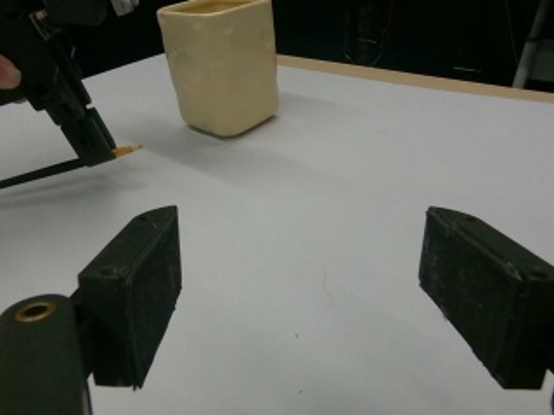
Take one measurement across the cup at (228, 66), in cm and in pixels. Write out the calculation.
True span ≈ 9.5 cm
Edge pixels: (170, 71), (276, 63)
Span in the image = √((276 - 170)² + (71 - 63)²) = 106 px
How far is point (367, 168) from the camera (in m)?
0.289
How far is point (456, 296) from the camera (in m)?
0.087
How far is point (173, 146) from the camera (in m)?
0.351
